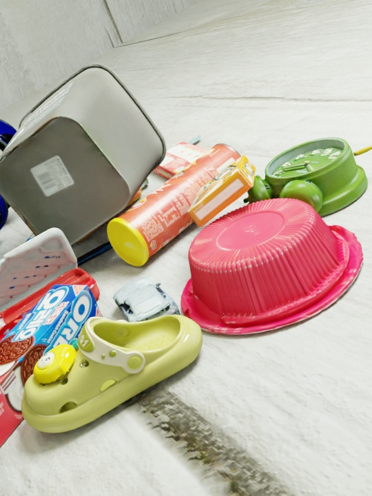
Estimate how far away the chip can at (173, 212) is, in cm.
86.6
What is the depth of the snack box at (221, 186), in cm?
75.7
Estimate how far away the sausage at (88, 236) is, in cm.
102.7
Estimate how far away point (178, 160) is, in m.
1.060
